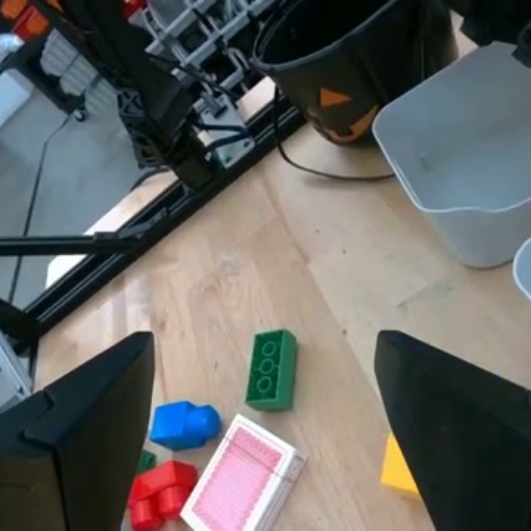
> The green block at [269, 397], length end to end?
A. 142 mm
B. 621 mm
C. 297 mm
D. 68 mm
D
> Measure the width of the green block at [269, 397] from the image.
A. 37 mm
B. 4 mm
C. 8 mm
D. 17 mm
A
